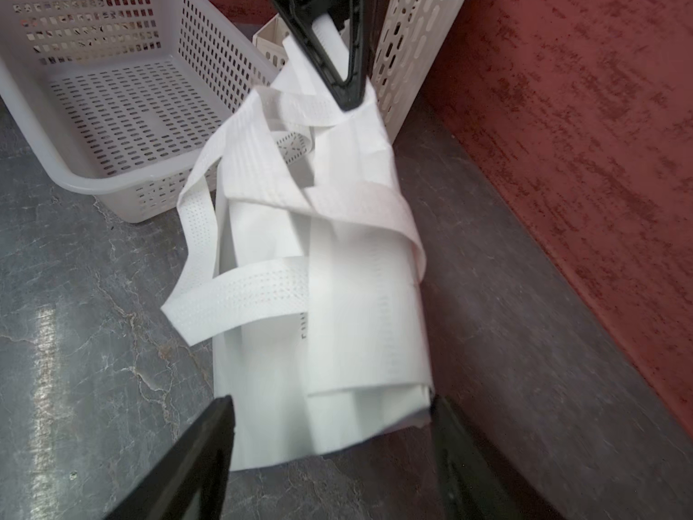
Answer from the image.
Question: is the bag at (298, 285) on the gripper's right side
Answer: nope

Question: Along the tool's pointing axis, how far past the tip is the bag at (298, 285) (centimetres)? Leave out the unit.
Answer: 4.4

